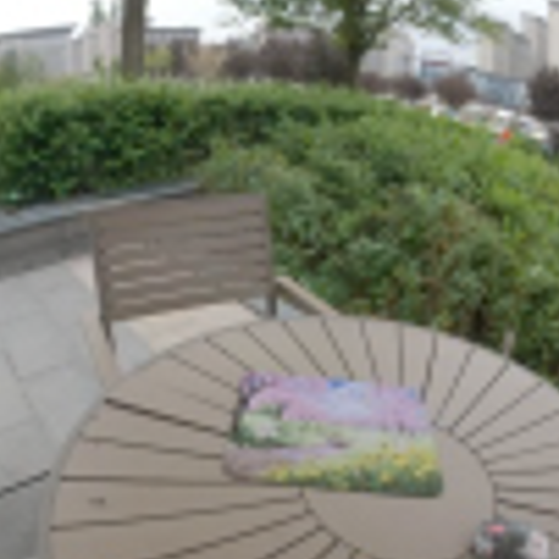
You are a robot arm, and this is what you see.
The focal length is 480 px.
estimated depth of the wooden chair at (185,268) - 129.7 cm
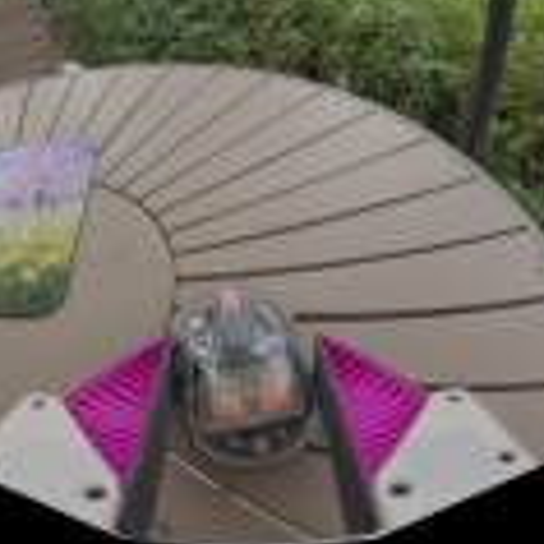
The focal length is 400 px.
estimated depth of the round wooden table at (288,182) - 32.9 cm
